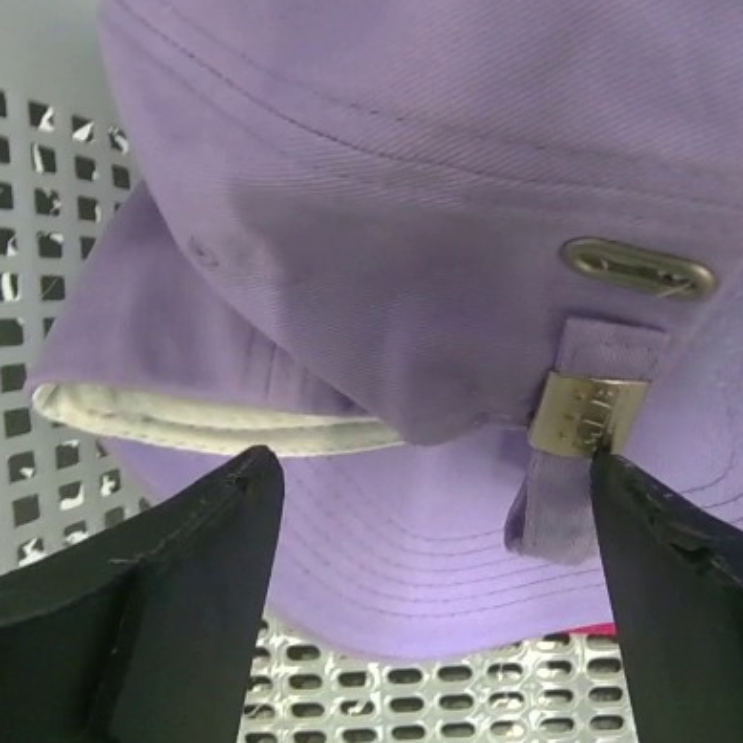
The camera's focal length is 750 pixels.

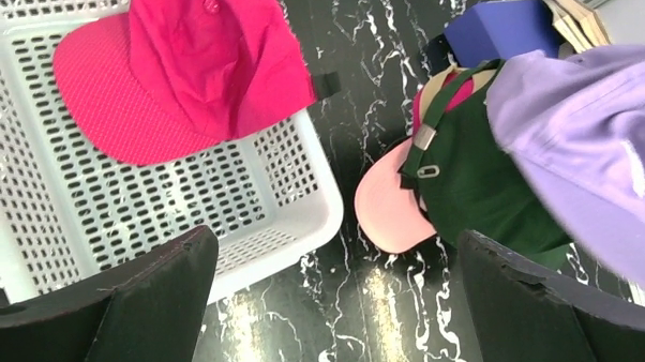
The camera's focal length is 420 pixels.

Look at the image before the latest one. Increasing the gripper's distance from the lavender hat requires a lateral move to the left.
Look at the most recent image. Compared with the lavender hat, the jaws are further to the left in the image.
